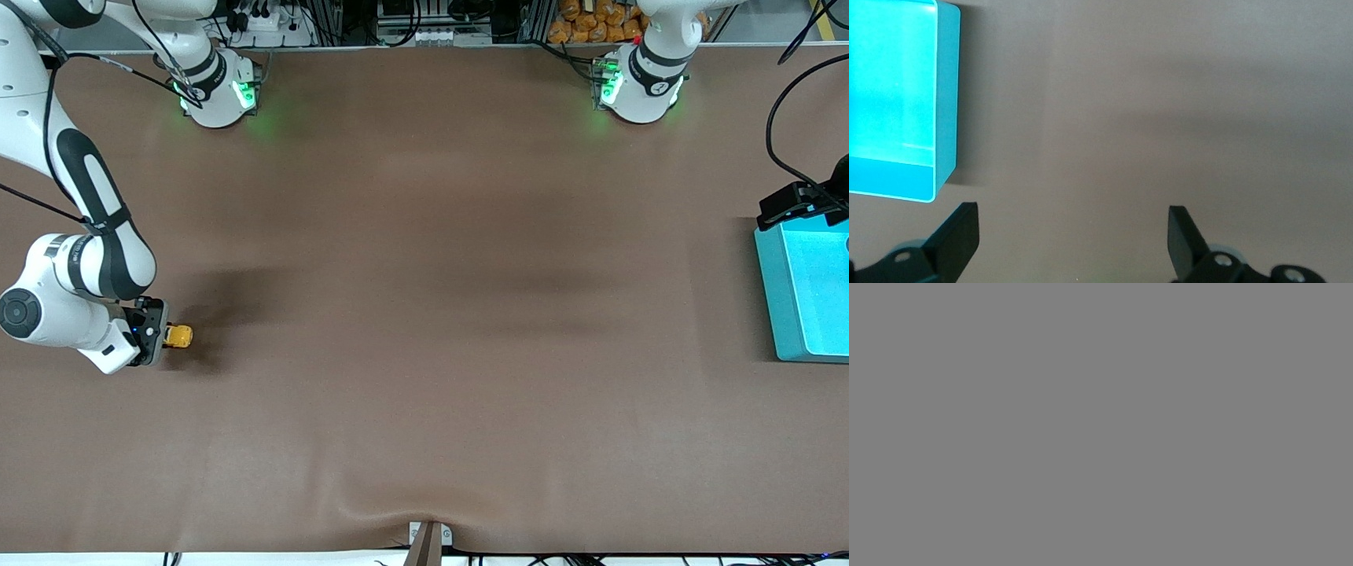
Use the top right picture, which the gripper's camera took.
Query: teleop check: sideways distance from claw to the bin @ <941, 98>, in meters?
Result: left by 0.227
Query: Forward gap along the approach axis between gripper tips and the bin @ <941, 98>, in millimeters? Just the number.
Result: 341
